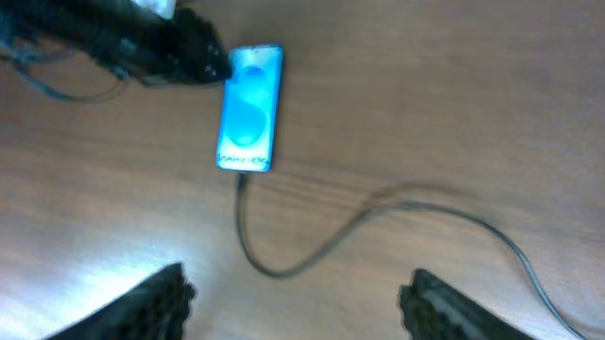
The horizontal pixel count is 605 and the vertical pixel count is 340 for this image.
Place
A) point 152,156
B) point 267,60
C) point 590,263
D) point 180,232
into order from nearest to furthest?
1. point 590,263
2. point 267,60
3. point 180,232
4. point 152,156

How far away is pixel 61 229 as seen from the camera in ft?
1.577

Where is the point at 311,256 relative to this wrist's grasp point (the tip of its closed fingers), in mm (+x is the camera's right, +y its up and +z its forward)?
(13, -64, 252)

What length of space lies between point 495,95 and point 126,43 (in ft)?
1.133

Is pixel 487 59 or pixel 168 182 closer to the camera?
pixel 487 59

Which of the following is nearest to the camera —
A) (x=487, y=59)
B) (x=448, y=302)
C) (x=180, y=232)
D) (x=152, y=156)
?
(x=448, y=302)

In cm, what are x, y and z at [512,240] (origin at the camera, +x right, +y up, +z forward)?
(20.1, -6.7, 28.6)

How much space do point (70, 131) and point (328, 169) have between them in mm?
441

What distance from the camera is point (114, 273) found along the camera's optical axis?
0.436 metres

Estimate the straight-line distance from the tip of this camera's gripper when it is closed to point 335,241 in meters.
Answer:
0.252

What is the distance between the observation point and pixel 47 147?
514mm

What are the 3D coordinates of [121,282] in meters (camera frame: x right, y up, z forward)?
(-0.252, -0.161, 0.431)

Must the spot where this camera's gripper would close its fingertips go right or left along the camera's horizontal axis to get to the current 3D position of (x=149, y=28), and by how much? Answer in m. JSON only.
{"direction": "left", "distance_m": 0.130}

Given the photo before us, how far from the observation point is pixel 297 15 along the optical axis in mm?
388

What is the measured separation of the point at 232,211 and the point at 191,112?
0.151m

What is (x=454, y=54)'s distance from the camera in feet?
1.057

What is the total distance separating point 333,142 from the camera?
35.4 cm

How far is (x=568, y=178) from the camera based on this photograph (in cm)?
27.8

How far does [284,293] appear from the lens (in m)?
0.352

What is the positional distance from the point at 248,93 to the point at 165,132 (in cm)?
14.1

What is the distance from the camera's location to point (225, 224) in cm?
38.7

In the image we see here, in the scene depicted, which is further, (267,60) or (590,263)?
(267,60)

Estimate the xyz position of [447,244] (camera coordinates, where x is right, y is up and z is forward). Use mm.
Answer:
(147, -75, 304)

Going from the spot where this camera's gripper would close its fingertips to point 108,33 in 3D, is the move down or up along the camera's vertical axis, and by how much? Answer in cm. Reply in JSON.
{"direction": "up", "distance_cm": 14.1}

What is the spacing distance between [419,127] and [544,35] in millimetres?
145

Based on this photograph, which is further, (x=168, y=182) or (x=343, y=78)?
(x=168, y=182)

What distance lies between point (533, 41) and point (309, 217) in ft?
0.952
